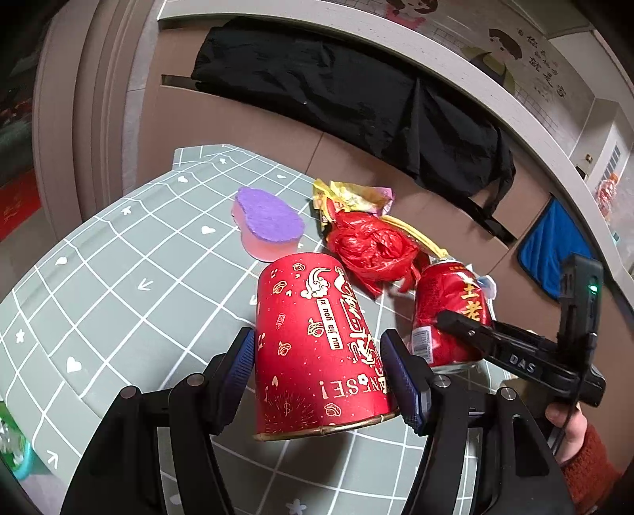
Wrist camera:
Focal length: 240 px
sensor-to-pixel (326, 136) distance = 39.0 centimeters.
Euclidean distance pixel (326, 136) to pixel (358, 317) = 38.2 centimeters.
distance camera to pixel (358, 317) = 10.8 centimeters.
pixel (236, 449) / pixel (172, 143) distance = 61.8 centimeters.
